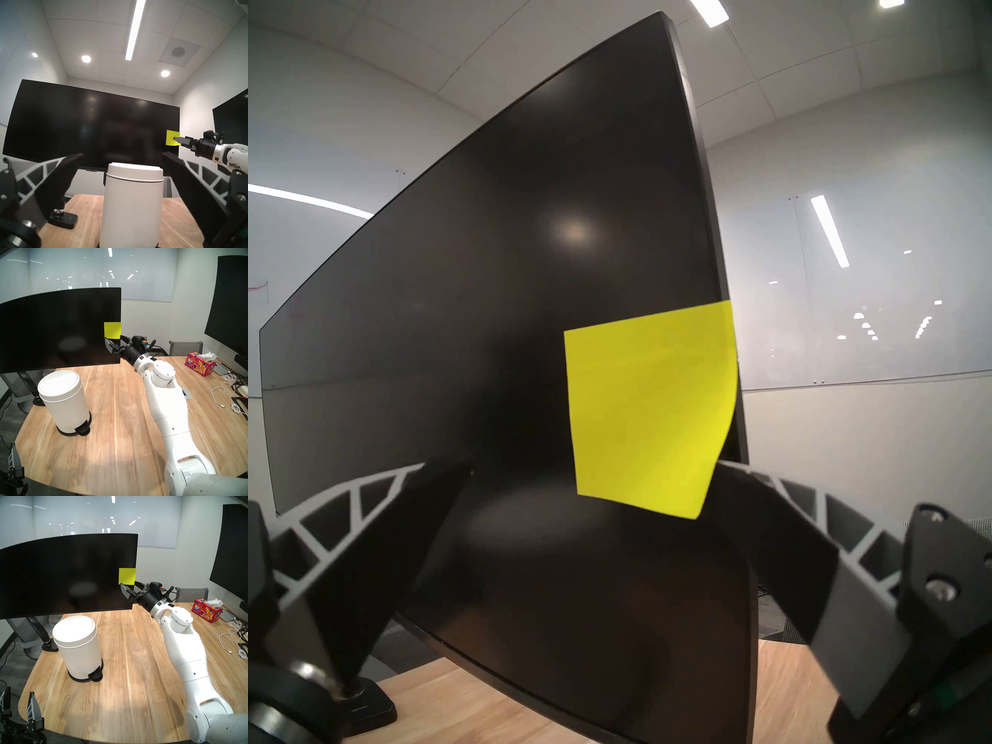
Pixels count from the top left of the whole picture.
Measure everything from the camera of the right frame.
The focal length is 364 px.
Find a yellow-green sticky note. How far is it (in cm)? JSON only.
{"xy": [646, 411], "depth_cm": 14.1}
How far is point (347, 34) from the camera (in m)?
1.45
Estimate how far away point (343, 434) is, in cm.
33.0
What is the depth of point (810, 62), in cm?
173.0
